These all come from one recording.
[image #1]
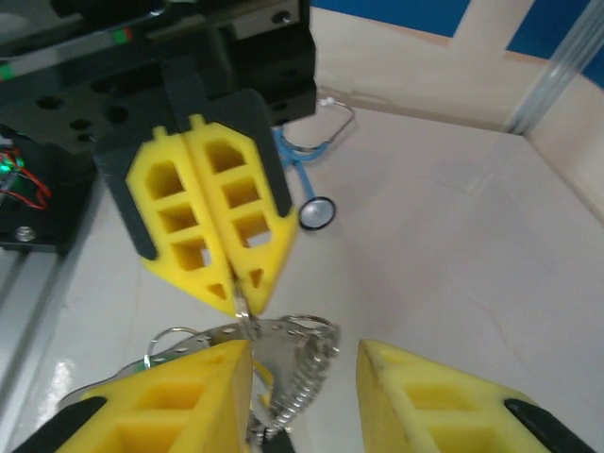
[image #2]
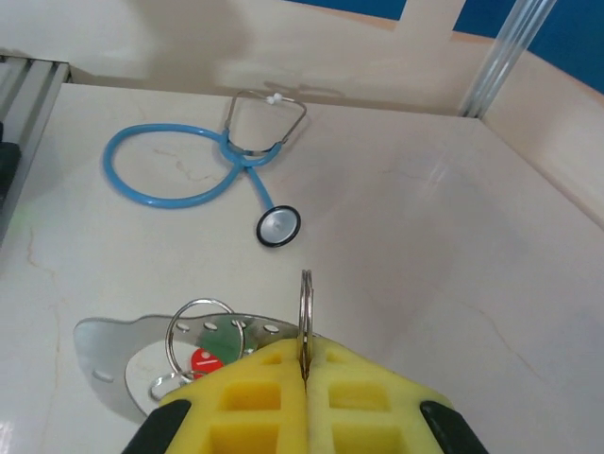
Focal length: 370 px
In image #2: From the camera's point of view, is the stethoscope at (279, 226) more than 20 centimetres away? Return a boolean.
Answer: True
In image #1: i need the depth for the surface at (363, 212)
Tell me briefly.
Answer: Looks like 46.2 centimetres.
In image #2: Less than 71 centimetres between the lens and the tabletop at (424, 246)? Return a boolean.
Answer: True
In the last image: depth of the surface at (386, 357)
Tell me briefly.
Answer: About 29.7 centimetres.
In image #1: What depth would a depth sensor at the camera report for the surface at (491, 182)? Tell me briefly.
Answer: I'd say 58.3 centimetres.
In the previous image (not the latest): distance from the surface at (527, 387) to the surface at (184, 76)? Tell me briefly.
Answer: About 39.3 centimetres.
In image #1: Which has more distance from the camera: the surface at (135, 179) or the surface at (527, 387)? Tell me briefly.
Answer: I think the surface at (527, 387).
